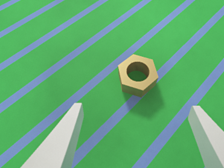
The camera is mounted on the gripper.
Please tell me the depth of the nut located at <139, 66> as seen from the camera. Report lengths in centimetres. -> 16.3 centimetres
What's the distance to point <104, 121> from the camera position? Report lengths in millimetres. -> 152 millimetres
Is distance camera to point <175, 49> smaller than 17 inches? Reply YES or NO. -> YES
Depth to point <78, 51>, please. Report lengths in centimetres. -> 18.5 centimetres
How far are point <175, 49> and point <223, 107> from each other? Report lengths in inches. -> 2.8 inches
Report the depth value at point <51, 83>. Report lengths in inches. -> 6.7 inches
